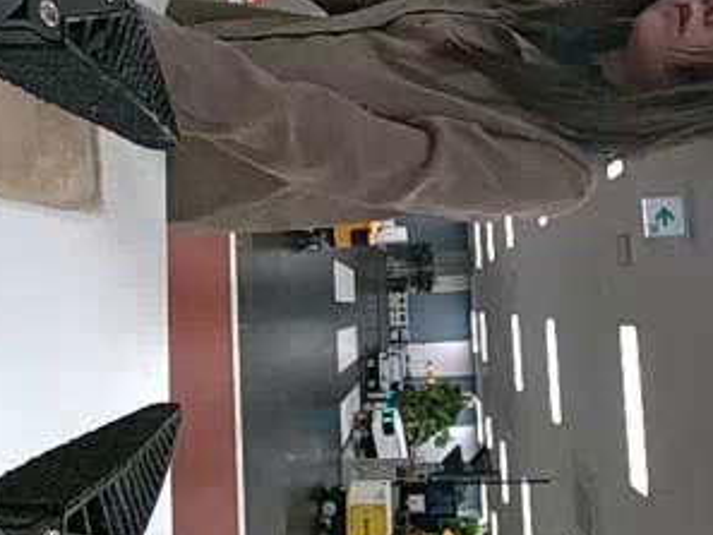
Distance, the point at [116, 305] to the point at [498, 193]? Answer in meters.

About 0.41 metres, straight-line.

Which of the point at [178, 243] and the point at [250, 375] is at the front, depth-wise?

The nearer one is the point at [178, 243].

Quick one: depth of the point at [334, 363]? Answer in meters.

It's about 6.57 metres away.

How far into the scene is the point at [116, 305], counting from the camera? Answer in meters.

The depth is 0.53 metres.

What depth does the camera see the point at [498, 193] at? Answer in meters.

Estimated at 0.57 metres.

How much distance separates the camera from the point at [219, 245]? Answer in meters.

That's 3.04 metres.

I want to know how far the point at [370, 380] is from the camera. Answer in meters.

The depth is 9.50 metres.

